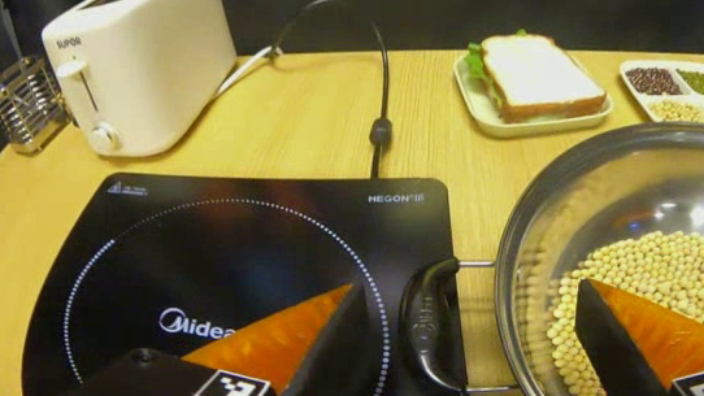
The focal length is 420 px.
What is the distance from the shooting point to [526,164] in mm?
312

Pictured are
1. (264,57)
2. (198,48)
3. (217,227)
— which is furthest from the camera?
(264,57)

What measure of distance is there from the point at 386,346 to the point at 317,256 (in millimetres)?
73

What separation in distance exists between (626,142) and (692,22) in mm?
490

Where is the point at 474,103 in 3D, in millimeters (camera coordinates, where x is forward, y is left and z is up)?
(377, -117, 103)

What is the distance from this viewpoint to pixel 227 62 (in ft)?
1.57

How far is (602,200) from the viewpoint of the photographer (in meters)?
0.21

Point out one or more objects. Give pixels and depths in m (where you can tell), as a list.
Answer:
- round pale-wood table [277, 130]: 0.394 m
- flat black glass induction cooktop [261, 265]
- small wire basket [22, 100]
- pale plate [500, 127]: 0.332 m
- white two-slot toaster [138, 52]: 0.312 m

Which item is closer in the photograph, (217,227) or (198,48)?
(217,227)

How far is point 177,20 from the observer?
0.36 meters

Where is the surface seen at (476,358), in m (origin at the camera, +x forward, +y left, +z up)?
(0.199, -0.057, -0.099)

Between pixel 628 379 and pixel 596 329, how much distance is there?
0.109 feet

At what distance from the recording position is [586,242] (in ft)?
0.69

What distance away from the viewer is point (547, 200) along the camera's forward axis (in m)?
0.19

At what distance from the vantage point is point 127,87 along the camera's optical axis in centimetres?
32.2

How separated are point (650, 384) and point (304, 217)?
21.6 cm

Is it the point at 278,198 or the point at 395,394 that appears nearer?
the point at 395,394

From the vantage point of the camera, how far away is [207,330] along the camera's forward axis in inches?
7.97
